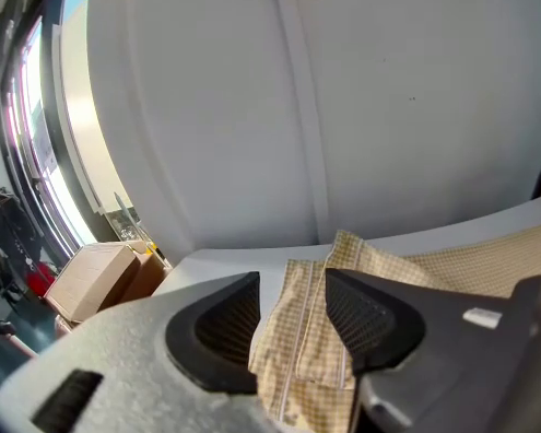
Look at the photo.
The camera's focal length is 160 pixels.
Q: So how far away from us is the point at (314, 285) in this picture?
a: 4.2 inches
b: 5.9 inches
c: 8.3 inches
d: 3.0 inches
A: c
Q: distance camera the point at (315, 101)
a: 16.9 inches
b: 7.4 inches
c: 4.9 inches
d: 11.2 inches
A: b
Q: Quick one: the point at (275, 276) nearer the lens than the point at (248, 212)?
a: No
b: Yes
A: b
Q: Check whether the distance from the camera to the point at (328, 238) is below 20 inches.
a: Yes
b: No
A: a
